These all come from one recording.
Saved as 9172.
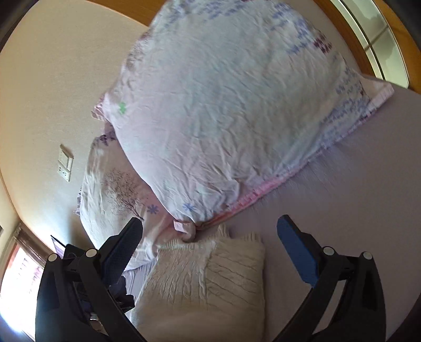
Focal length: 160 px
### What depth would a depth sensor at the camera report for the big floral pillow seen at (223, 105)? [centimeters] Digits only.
20.0

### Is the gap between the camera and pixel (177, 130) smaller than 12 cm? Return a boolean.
false

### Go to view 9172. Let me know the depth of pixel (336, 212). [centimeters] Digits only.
12.7

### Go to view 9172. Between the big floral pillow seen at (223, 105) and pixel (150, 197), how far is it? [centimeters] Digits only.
27.5

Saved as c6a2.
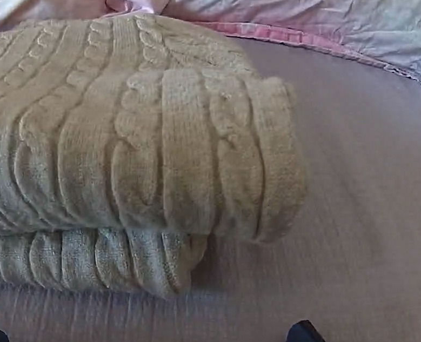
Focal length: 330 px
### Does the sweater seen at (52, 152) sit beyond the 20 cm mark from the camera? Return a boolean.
false

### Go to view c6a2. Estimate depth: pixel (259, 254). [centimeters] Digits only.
12.7

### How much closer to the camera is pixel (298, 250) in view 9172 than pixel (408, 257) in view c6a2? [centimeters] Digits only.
6.6

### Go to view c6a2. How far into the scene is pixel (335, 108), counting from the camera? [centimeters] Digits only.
22.5

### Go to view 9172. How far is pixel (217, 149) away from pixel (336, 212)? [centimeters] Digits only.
18.2

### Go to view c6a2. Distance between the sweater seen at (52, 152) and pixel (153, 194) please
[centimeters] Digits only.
2.8

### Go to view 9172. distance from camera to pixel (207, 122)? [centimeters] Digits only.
21.7

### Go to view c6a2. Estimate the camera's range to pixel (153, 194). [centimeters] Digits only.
8.0

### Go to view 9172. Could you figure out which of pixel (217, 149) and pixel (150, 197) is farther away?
pixel (150, 197)

